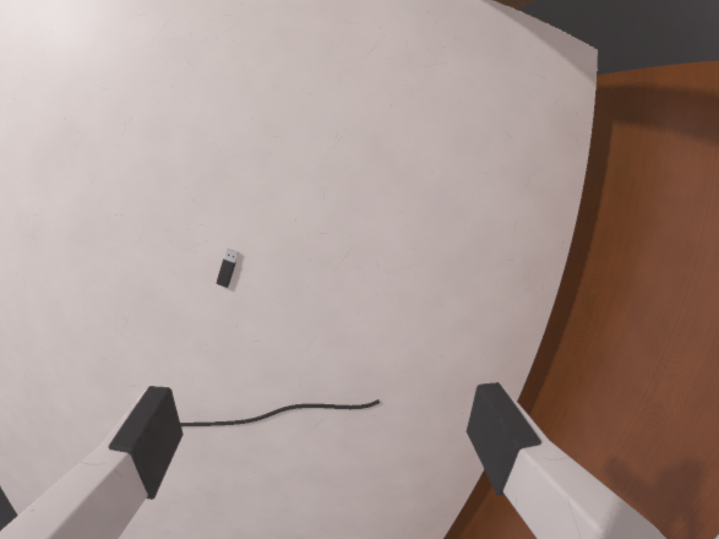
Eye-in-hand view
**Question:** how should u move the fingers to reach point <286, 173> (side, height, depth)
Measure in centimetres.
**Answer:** 3.7 left, 6.8 up, 29.0 forward

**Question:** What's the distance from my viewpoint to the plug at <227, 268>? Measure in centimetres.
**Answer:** 38.3

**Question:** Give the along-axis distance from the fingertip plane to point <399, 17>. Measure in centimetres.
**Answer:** 29.2

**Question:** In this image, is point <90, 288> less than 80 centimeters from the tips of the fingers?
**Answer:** yes

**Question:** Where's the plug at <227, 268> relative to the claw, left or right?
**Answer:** left

